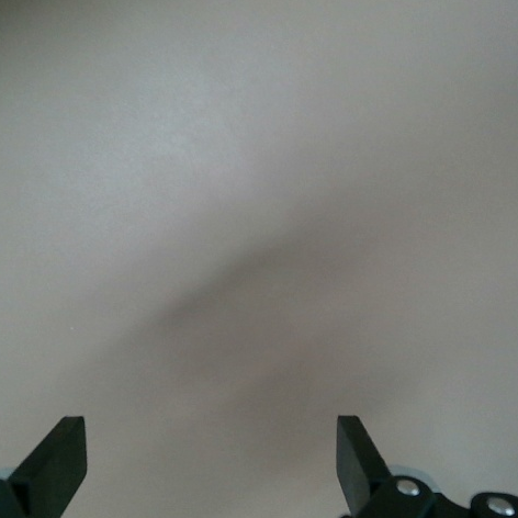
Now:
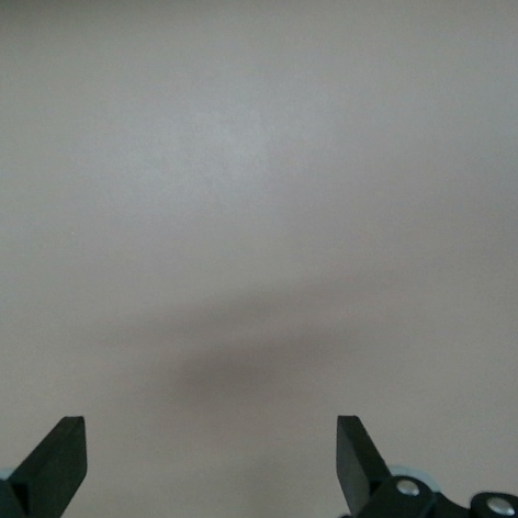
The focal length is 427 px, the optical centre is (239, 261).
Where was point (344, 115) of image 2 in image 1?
[321, 86]
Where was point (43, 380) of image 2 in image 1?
[113, 487]
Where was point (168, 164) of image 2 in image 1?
[149, 217]
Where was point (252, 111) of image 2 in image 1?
[219, 122]
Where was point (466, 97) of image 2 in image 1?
[448, 11]
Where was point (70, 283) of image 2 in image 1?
[99, 383]
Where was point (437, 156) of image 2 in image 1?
[437, 91]
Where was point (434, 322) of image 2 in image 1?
[490, 267]
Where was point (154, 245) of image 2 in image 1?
[170, 308]
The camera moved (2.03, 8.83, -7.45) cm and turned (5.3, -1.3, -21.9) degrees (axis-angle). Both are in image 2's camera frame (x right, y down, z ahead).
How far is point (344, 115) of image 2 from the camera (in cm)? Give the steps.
Same point in image 1: (321, 86)
Lens distortion: small
With the camera's turn undone = (321, 86) rotated by (-5.3, 1.3, 21.9) degrees = (379, 172)
Disparity in y = 172 - 115 = 57 px
Pixels from centre = 172 - 261 = -89 px
Depth = (focal length * move down - pixels from centre * move ahead) / disparity = (427 * 8.83 - (-89) * (-7.45)) / 57 = (3770.41 - 663.05) / 57 = 3107.36 / 57 = 54.5 cm
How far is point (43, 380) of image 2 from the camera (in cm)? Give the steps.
Same point in image 1: (113, 487)
Lens distortion: small
With the camera's turn undone = (113, 487) rotated by (-5.3, 1.3, 21.9) degrees = (32, 471)
Disparity in y = 471 - 380 = 91 px
Pixels from centre = 471 - 261 = 210 px
Depth = (focal length * move down - pixels from centre * move ahead) / disparity = (427 * 8.83 - 210 * (-7.45)) / 91 = (3770.41 - (-1564.5)) / 91 = 5334.91 / 91 = 58.6 cm
